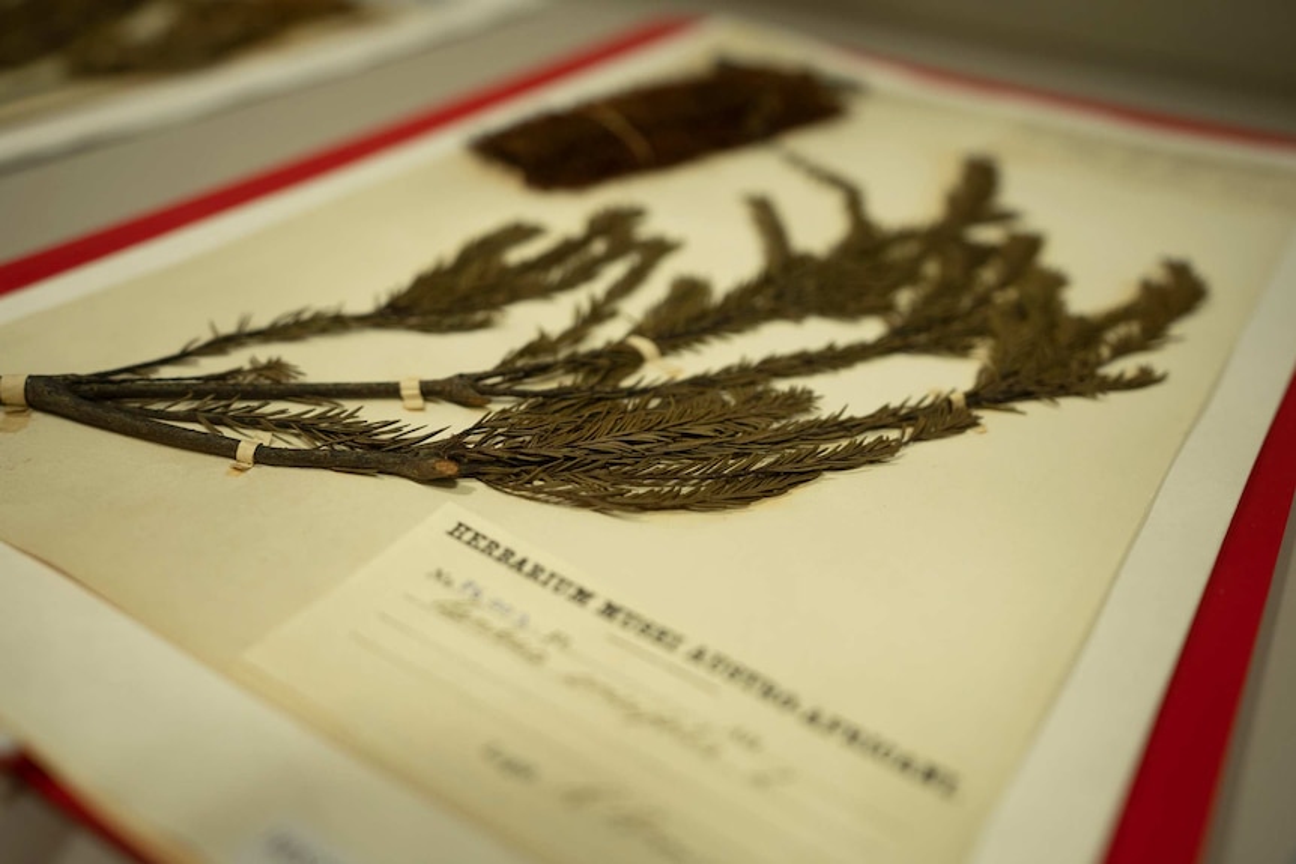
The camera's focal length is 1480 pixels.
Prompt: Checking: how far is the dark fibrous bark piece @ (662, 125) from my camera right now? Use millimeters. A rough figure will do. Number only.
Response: 466

